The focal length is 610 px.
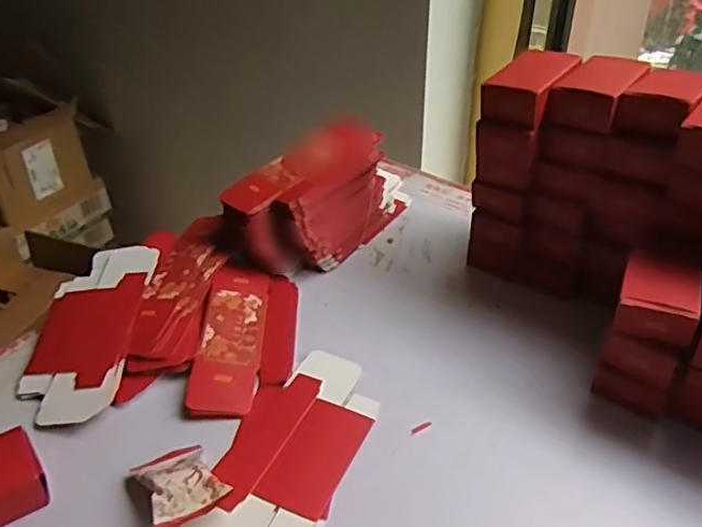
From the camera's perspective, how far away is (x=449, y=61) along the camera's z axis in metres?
1.198

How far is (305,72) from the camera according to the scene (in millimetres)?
1786

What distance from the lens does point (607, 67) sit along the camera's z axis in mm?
505

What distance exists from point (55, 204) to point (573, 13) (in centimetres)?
137.4

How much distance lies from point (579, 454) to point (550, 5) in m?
1.038

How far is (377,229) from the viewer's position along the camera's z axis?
664 mm

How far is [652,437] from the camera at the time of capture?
44.5cm

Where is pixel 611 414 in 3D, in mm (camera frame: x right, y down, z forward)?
(198, 115, 462)

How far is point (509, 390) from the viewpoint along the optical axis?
483 mm

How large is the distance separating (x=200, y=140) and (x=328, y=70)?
17.28 inches

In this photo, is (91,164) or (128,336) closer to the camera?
(128,336)

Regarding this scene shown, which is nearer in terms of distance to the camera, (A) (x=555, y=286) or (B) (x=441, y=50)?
(A) (x=555, y=286)

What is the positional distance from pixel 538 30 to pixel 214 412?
1.079 m

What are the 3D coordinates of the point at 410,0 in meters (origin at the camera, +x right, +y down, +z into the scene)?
(0.163, -0.723, 1.682)

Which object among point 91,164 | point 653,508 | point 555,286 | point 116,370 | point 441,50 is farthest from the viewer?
point 91,164

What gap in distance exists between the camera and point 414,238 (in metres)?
0.658

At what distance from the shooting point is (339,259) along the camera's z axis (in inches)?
24.52

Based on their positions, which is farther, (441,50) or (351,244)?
(441,50)

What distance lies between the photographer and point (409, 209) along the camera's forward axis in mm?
699

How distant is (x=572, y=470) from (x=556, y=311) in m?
0.159

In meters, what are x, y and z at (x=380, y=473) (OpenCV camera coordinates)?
(0.020, 0.146, 0.426)

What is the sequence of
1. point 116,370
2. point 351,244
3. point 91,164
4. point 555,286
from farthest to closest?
point 91,164, point 351,244, point 555,286, point 116,370

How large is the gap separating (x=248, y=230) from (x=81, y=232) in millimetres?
1392
